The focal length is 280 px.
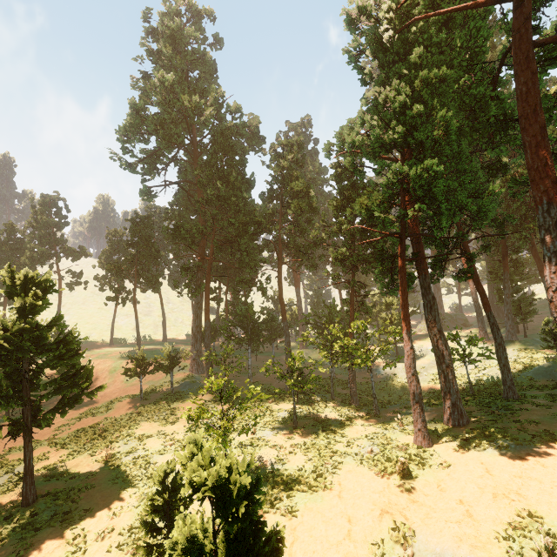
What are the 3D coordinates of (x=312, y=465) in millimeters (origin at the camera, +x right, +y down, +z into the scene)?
(1794, 9740, 14531)

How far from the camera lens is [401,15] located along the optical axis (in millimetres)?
17500

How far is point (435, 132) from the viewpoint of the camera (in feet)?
44.5

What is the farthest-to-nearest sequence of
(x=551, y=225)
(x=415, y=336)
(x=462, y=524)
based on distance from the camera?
(x=415, y=336) → (x=551, y=225) → (x=462, y=524)

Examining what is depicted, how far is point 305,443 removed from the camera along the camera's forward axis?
56.0 feet

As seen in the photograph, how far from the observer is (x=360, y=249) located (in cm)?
2678

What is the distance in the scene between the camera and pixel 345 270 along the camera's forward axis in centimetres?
2695

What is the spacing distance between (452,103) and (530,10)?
422 centimetres

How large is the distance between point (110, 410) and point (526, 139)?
1480 inches

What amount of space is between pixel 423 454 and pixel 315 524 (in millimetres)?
6847

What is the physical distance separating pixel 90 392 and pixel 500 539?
57.8 ft

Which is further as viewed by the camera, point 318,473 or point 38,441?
point 38,441

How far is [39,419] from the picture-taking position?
48.2 ft

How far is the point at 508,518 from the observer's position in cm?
945

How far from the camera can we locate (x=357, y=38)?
17.1 meters

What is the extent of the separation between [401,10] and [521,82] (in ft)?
29.9

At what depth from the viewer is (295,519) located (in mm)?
11203

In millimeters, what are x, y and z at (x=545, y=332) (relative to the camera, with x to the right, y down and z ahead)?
(23362, 4764, 24391)

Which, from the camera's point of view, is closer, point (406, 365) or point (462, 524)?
point (462, 524)

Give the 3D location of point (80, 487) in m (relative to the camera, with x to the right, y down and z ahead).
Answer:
(-10.11, 10.69, 14.22)

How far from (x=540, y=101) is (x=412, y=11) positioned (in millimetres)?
10381

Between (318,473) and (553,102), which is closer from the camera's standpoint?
(318,473)

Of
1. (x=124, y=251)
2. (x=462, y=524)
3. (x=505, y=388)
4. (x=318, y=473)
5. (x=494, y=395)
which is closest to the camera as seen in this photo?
(x=462, y=524)
